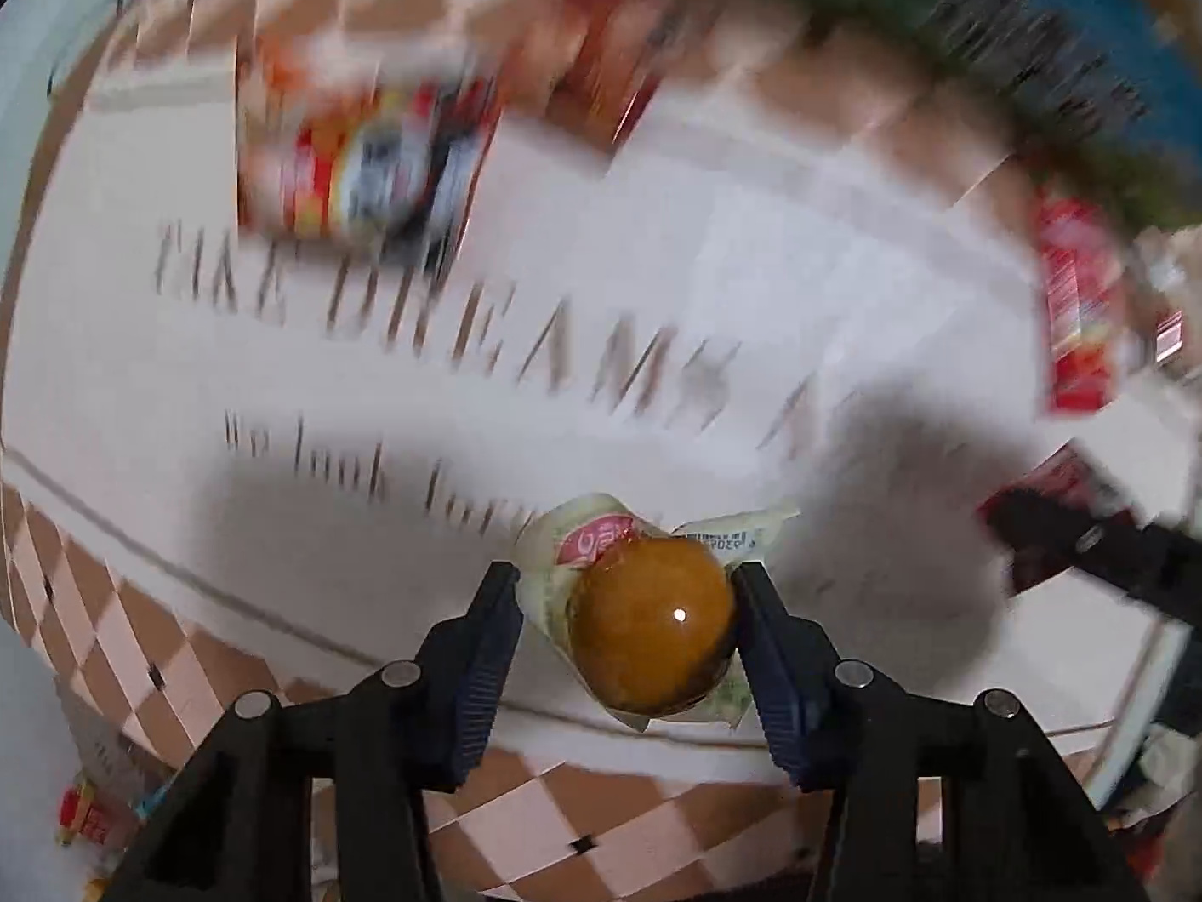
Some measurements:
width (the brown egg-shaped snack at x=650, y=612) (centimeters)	3.2
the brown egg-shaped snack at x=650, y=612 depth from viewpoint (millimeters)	93
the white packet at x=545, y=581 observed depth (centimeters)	11.2
